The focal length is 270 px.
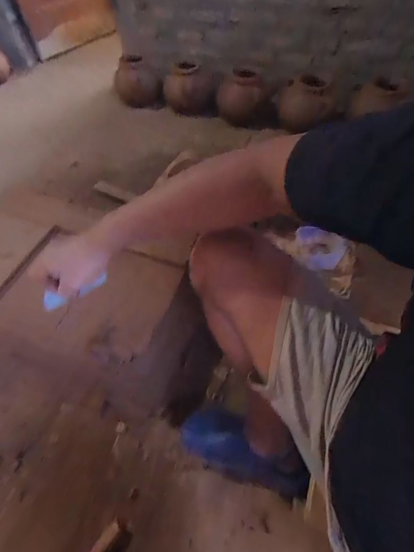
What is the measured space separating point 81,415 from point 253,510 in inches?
19.37

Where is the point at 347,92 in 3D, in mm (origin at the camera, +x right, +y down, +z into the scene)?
(654, -851, 1264)

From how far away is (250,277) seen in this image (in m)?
0.412

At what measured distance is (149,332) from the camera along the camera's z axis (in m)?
0.643

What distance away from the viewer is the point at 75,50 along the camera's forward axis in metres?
1.641

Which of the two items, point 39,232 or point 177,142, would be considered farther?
point 177,142

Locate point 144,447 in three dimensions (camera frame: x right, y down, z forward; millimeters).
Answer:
(-154, 425, 674)

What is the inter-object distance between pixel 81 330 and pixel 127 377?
0.156 meters

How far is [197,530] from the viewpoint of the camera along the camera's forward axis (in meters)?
0.588

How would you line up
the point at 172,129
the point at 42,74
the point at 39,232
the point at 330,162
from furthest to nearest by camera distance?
the point at 42,74, the point at 172,129, the point at 39,232, the point at 330,162

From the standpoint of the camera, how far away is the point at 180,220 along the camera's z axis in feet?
1.305

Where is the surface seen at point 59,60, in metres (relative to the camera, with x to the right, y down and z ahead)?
(-0.927, -1.349, 1.705)

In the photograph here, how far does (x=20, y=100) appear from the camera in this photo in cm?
179.3

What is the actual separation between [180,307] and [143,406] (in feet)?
0.858

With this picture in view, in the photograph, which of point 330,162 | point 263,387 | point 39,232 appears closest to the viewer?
point 330,162

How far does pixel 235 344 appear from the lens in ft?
1.414

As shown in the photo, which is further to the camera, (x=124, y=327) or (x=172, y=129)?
(x=172, y=129)

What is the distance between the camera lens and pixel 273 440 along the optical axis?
1.823 ft

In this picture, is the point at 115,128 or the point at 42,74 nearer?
the point at 115,128

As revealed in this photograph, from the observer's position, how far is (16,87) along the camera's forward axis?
1746mm

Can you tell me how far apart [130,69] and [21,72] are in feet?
3.069

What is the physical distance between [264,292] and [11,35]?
85.06 inches

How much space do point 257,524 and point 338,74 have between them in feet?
5.215
